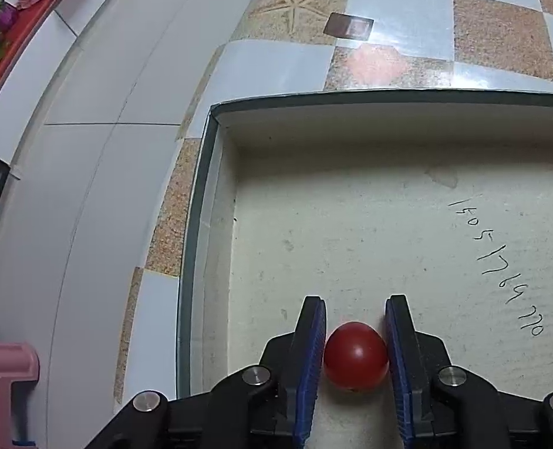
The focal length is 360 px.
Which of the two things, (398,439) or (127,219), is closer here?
(398,439)

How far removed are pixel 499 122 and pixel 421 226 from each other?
5.4 cm

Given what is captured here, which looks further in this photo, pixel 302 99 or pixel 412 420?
pixel 302 99

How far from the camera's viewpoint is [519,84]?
145mm

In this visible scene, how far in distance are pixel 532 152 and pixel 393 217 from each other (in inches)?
2.84

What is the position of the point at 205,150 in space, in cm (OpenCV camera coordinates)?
(-2.7, -2.7, 13.2)

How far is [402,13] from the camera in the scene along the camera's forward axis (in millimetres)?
175

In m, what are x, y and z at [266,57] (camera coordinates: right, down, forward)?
(-0.009, -0.089, 0.181)

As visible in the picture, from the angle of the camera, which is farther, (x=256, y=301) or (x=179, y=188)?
(x=179, y=188)

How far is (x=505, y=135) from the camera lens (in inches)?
4.97

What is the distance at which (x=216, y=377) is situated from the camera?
126 millimetres

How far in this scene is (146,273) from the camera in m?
0.159

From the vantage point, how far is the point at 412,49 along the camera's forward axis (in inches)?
6.51

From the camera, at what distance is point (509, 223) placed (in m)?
0.122

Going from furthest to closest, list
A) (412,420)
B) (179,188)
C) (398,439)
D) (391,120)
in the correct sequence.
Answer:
(179,188) > (391,120) > (398,439) > (412,420)

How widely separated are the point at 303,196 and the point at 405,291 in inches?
2.20

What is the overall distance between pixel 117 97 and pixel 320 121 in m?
1.130

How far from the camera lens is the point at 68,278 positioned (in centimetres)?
89.5

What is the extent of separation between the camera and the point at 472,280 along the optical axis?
120 mm

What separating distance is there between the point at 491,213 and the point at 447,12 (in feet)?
0.431

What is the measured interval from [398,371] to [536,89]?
16.0 centimetres

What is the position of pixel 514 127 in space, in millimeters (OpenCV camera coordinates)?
(95, -40, 120)

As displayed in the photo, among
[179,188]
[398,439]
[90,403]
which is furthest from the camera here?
[90,403]
